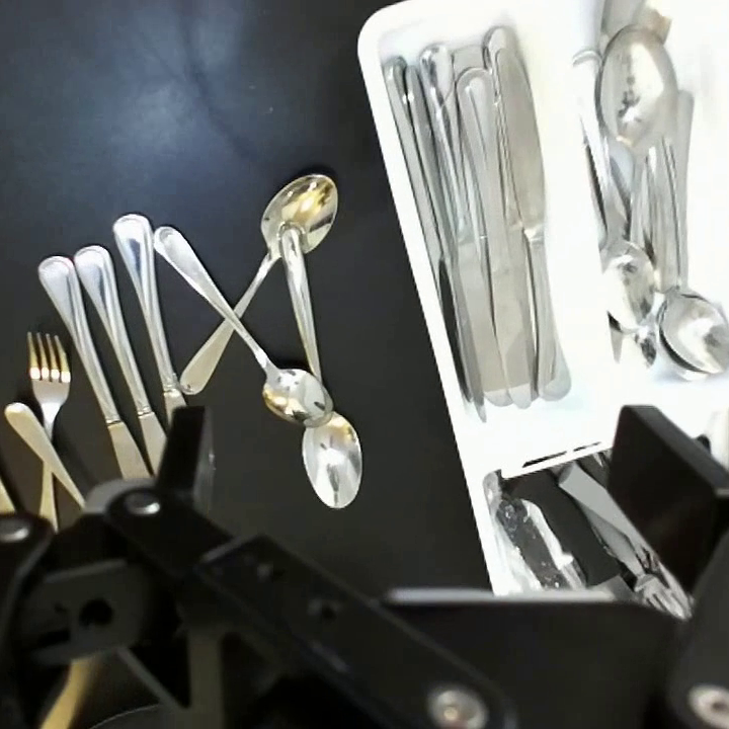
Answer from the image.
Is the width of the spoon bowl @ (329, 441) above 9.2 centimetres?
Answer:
no
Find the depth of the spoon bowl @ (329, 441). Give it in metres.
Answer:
0.512
